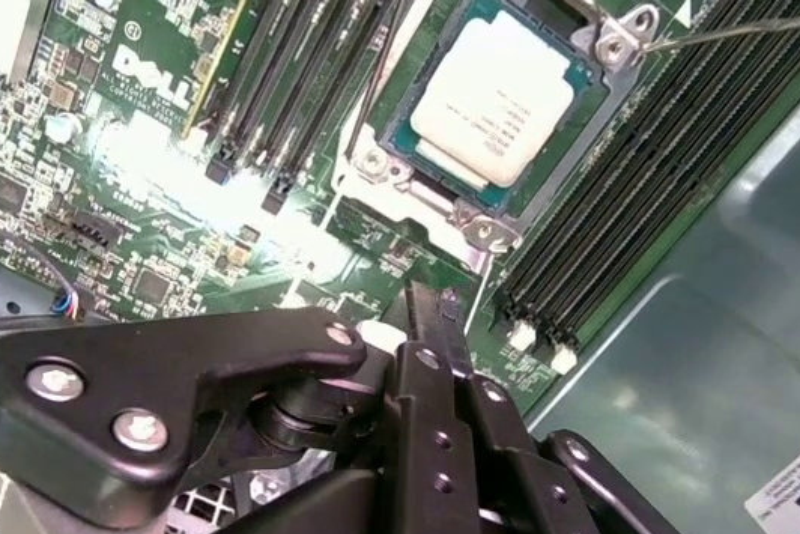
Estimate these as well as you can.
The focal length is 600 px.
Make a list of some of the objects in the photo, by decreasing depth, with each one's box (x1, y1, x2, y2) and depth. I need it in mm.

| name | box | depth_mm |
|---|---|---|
| black RAM slot | [531, 36, 761, 320] | 223 |
| black RAM slot | [502, 0, 752, 305] | 219 |
| black plastic connector | [69, 209, 125, 253] | 216 |
| black RAM slot | [263, 0, 391, 214] | 203 |
| black RAM slot | [205, 0, 287, 137] | 194 |
| black RAM slot | [254, 0, 353, 162] | 186 |

